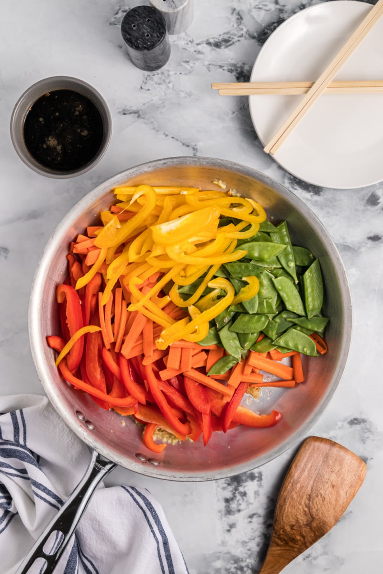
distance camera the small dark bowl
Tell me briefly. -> Roughly 55.3 cm from the viewpoint.
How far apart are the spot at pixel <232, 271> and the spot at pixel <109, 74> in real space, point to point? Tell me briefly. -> roughly 23.9 cm
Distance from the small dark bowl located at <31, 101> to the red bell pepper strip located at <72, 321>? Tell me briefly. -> The distance is about 20.7 cm.
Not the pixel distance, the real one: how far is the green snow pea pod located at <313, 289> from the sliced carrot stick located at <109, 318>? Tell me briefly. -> 19.0 cm
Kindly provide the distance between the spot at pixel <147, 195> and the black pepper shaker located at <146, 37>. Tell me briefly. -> 14.3 cm or so.
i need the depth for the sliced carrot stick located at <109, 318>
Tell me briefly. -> Maybe 53.0 cm.
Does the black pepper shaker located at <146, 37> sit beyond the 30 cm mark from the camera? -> yes
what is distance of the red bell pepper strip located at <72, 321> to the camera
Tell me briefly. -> Somewhere near 53.1 cm.
